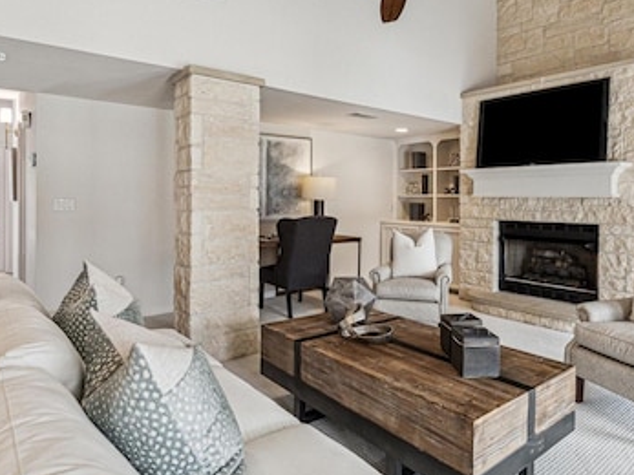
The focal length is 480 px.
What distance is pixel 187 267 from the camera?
364cm

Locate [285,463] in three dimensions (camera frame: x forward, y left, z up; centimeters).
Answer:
(144, 8, -65)

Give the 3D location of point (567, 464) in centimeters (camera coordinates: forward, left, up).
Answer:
(213, -114, -102)

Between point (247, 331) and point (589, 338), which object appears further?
point (247, 331)

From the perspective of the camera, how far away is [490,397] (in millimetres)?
1746

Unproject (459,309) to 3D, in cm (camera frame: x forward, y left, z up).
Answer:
(514, -158, -77)

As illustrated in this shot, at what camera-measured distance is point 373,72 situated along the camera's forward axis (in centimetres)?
436

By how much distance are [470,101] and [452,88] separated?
9.9 inches

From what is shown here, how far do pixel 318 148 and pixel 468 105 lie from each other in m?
2.02

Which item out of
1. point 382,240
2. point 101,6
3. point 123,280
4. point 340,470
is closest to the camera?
point 340,470

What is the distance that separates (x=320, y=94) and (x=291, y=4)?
0.75 meters

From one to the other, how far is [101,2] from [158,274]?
2771 millimetres

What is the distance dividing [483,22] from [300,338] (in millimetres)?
4580

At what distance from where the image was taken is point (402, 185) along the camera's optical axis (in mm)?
6772

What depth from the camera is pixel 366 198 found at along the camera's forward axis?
667 cm

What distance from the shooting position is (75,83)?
388 centimetres

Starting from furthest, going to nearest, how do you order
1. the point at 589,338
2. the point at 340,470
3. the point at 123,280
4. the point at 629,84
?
the point at 123,280, the point at 629,84, the point at 589,338, the point at 340,470

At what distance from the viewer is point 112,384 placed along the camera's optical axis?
47.8 inches

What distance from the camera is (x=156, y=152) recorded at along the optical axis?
16.4ft

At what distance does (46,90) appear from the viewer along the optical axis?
4.21 meters

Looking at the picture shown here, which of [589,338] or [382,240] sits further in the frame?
[382,240]

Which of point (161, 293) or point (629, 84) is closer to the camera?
point (629, 84)

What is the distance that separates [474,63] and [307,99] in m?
2.24
